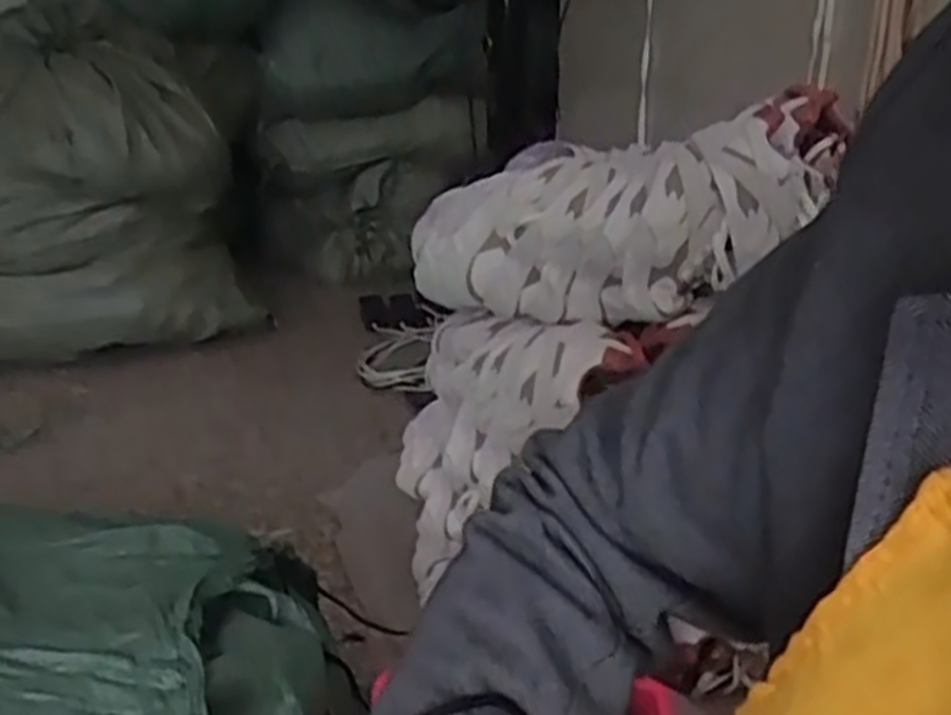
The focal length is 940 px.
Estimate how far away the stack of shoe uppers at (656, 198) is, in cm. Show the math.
Edge pixels: (412, 275), (834, 182)
Actual span: about 39.5 cm
Span in pixels = sqrt((834 - 412)^2 + (275 - 182)^2) = 432 px
Distance from the camera = focal length * actual span / span in pixels = 940 * 39.5 / 432 = 85.9 cm
